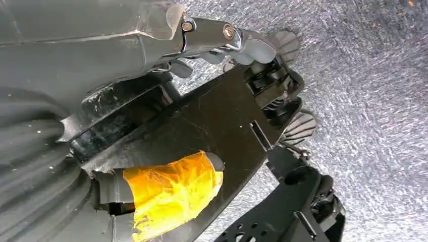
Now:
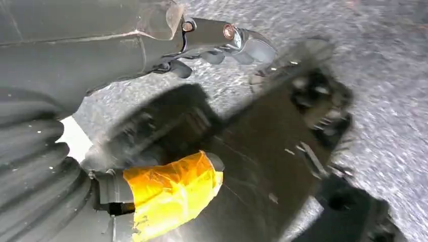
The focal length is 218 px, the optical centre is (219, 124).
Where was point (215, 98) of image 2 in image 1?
[190, 84]
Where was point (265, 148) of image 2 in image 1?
[220, 124]
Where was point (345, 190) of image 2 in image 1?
[300, 169]
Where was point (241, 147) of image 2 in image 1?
[198, 122]
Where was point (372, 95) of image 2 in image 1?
[332, 85]
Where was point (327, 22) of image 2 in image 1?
[296, 16]
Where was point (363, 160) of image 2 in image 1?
[323, 146]
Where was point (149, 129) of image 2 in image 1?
[115, 102]
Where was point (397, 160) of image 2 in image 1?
[352, 145]
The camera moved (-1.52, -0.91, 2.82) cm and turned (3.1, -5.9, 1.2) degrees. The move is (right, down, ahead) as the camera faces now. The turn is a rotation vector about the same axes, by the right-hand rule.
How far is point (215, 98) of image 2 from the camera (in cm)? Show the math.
Match in image 1: (190, 84)
Lens distortion: small
With the camera's turn undone = (190, 84) rotated by (-3.1, 5.9, -1.2) degrees = (212, 97)
Disparity in x = 212 - 215 = -3 px, too small to triangulate
Estimated depth ≈ 85.9 cm
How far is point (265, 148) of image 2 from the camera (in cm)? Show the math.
Match in image 1: (220, 124)
Lens distortion: small
With the camera's turn undone = (220, 124) rotated by (-3.1, 5.9, -1.2) degrees = (243, 136)
Disparity in x = 243 - 265 = -22 px
Pixels from centre = 243 - 219 = 24 px
Depth = (focal length × move right - pixels from centre × move ahead) / disparity = (218 × (-1.52) - 24 × 2.82) / (-22) = (-331.36 - 67.68) / (-22) = -399.04 / (-22) = 18.1 cm
